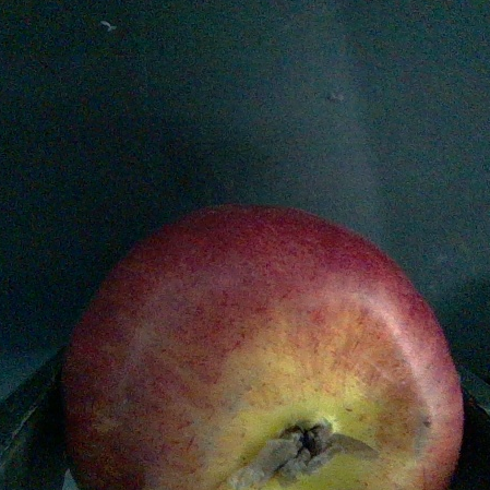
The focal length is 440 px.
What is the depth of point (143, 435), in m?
0.062
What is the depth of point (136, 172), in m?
0.139
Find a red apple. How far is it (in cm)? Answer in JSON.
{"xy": [263, 369], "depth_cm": 6.2}
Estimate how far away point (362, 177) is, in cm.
14.2
